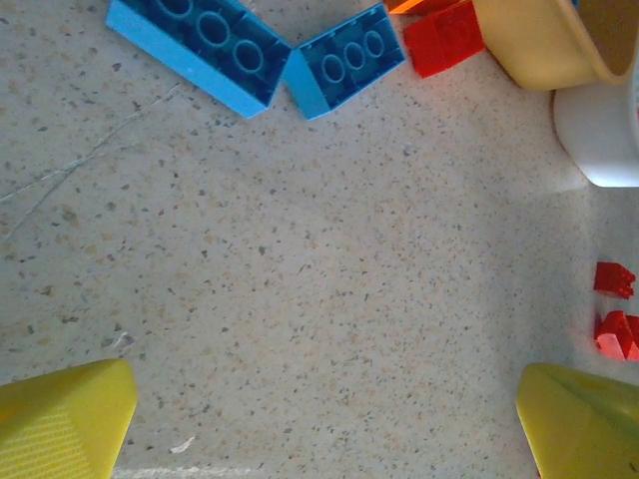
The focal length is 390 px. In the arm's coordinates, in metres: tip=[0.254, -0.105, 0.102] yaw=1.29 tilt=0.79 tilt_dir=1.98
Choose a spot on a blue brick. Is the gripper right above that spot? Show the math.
Blue brick: pixel (214, 42)
Going straight down, the gripper lands at: (194, 319)
Offset right in the image: about 0.002 m
Offset up in the image: about 0.113 m
Image right, in the arm's axes = (cos(yaw), sin(yaw)) = (cos(1.29), sin(1.29)) = (0.277, 0.961)
Image up, in the arm's axes = (-sin(yaw), cos(yaw)) = (-0.961, 0.277)
Move = offset right * image right + offset up * image up = 0.002 * (0.277, 0.961) + 0.113 * (-0.961, 0.277) = (-0.108, 0.033) m
New position = tip + move = (0.254, -0.105) + (-0.108, 0.033) = (0.146, -0.072) m
Length of the move = sqrt((-0.108)^2 + 0.033^2) = 0.113 m
Lined up (within 0.02 m)? 0.113 >= 0.02, so no
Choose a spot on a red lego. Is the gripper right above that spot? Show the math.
Red lego: pixel (613, 279)
Going straight down, the gripper lands at: (194, 319)
Offset right in the image: about 0.440 m
Offset up in the image: about -0.009 m (measured parallel to the ground, though from here the point appears above the landing spot)
Image right, in the arm's axes = (cos(yaw), sin(yaw)) = (cos(1.29), sin(1.29)) = (0.277, 0.961)
Image up, in the arm's axes = (-sin(yaw), cos(yaw)) = (-0.961, 0.277)
Move = offset right * image right + offset up * image up = 0.440 * (0.277, 0.961) + (-0.009) * (-0.961, 0.277) = (0.131, 0.420) m
New position = tip + move = (0.254, -0.105) + (0.131, 0.420) = (0.385, 0.315) m
Length of the move = sqrt(0.131^2 + 0.420^2) = 0.440 m
Lined up (within 0.02 m)? 0.440 >= 0.02, so no
